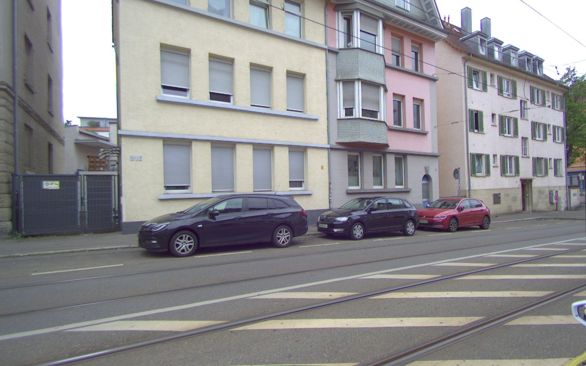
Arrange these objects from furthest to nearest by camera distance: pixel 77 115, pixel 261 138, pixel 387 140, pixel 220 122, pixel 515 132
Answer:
1. pixel 77 115
2. pixel 515 132
3. pixel 387 140
4. pixel 261 138
5. pixel 220 122

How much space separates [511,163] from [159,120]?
83.3ft

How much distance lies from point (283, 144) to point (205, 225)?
647 centimetres

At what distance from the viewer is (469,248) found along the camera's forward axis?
7.85 m

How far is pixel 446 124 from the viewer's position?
69.4 ft

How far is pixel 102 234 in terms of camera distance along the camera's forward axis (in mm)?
9482

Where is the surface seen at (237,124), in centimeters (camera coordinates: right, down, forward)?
(-229, -232, 1199)

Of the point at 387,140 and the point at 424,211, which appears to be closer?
the point at 424,211

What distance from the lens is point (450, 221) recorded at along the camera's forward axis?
12.9m

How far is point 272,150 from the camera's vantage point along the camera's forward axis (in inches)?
506

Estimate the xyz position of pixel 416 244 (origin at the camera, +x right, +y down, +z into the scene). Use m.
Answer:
(3.51, 1.64, 8.67)

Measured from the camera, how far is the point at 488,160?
71.5 feet

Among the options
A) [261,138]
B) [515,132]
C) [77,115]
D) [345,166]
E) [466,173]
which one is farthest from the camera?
[77,115]

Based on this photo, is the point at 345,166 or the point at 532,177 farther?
the point at 532,177

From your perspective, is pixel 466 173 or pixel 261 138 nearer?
pixel 261 138

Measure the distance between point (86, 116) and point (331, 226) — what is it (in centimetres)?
7586

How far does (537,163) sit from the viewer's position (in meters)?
26.1

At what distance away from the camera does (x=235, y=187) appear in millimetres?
11942

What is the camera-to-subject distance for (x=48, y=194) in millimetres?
9434

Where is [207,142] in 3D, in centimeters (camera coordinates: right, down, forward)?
(-332, -153, 1135)

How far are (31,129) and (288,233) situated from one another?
11.4 m

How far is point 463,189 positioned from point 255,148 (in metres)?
15.2

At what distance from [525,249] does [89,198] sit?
43.3 feet
